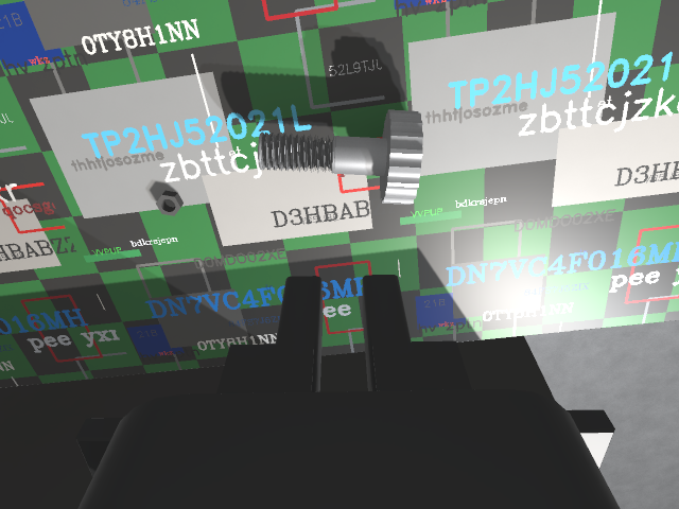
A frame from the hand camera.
Is the bolt seen at (358, 155) out past 20 centimeters from the camera? yes
Depth estimate for the nut seen at (167, 208), please. Round it. Tell me briefly. About 29 centimeters from the camera.
Quick check: how far is the surface at (20, 323) from the bolt seen at (358, 155)? Round it. Answer in a sentence. My estimate is 27 centimeters.
I want to know how far the surface at (240, 161) is from the nut seen at (167, 208). Round it. Tell me briefly. Looks like 5 centimeters.
For this image, is the surface at (240, 161) less than 10 centimeters away from the camera? no
Can you measure the surface at (104, 295) to the surface at (469, 375)? Round it. Tell me briefly. About 61 centimeters.
distance the surface at (657, 451) and the surface at (34, 80)
Round it. Answer in a sentence. It's about 200 centimeters.
depth from camera for the surface at (20, 323)
Round it. Answer in a sentence. It's 34 centimeters away.
